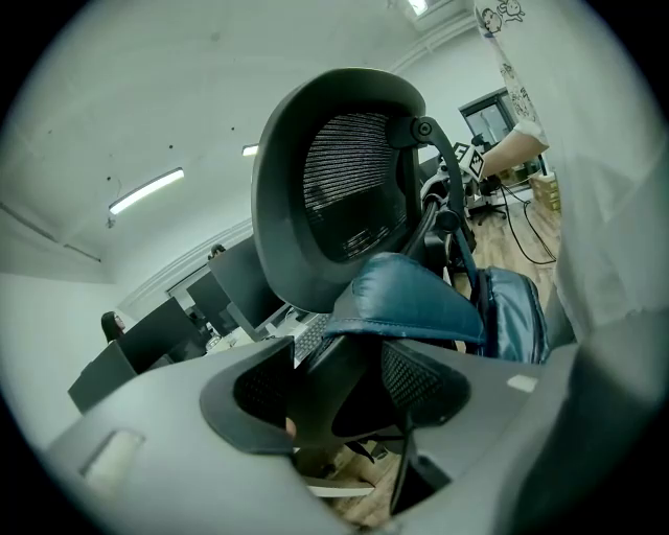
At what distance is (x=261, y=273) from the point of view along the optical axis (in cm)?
57.2

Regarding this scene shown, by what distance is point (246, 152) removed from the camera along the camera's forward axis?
1.917m

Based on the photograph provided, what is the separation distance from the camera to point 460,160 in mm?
267

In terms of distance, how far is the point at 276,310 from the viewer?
1.864ft

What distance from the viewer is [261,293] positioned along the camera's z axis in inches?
21.88

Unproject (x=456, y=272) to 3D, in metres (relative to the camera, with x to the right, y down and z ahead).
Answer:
(1.141, 0.074, 1.287)

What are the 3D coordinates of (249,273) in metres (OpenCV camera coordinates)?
(-0.325, 0.033, 0.547)

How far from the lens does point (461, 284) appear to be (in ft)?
3.857

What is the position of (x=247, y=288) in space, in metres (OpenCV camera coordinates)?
(-0.325, 0.090, 0.531)

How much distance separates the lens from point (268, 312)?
0.550m

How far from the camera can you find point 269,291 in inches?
22.52

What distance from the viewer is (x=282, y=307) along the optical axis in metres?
0.583
